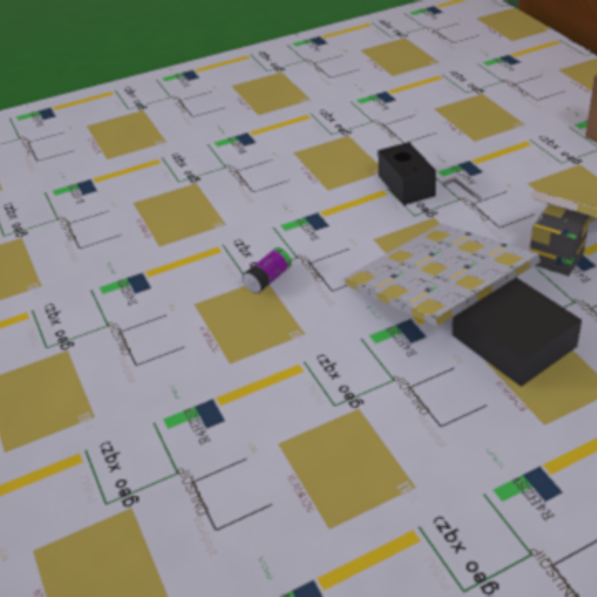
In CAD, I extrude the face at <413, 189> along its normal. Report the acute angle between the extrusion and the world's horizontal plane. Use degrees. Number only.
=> 0
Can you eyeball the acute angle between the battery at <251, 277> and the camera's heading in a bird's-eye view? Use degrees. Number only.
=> 43
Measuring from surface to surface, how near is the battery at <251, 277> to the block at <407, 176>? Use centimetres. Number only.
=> 16.5
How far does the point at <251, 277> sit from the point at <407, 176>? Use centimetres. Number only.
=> 22.4
